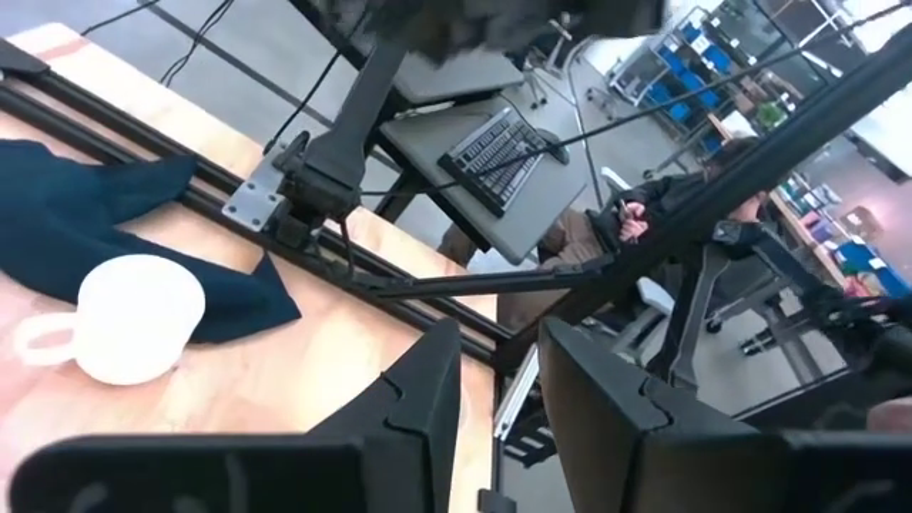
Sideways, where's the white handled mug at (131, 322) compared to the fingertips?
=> left by 11.3 in
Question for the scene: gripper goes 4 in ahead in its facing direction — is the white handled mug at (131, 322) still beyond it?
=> yes
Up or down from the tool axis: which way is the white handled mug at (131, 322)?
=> down
